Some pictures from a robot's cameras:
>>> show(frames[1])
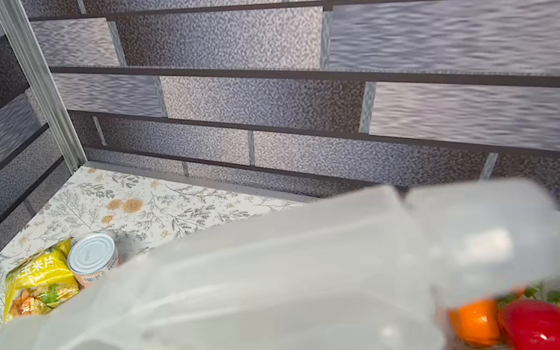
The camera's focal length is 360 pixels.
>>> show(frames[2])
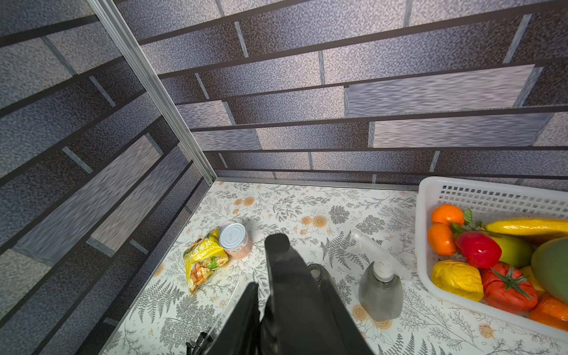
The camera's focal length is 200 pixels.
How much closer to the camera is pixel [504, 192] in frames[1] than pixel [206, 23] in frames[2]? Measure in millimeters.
397 mm
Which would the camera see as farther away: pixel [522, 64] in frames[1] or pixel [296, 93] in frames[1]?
Pixel [296, 93] in frames[1]
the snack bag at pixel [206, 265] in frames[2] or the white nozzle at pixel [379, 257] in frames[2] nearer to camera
The white nozzle
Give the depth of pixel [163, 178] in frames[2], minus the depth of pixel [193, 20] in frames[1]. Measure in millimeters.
104 mm
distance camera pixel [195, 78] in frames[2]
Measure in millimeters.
579 mm
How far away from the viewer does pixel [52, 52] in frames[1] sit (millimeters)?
650 mm
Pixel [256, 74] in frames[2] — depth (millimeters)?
528 mm
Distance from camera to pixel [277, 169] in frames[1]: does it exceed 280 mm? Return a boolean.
True
